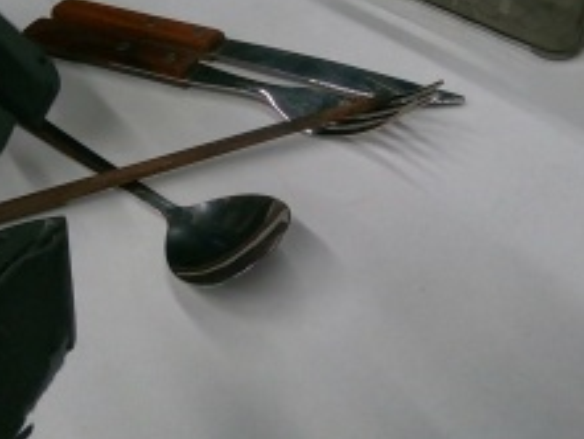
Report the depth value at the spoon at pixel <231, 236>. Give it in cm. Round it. It's roughly 17 cm from the lens.
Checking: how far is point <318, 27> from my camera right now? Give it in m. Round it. About 0.26 m.
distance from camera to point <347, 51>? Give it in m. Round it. I'd estimate 0.24 m.
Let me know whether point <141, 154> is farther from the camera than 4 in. yep
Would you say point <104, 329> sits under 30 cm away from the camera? yep
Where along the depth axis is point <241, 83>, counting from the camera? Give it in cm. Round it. Estimated at 23 cm.
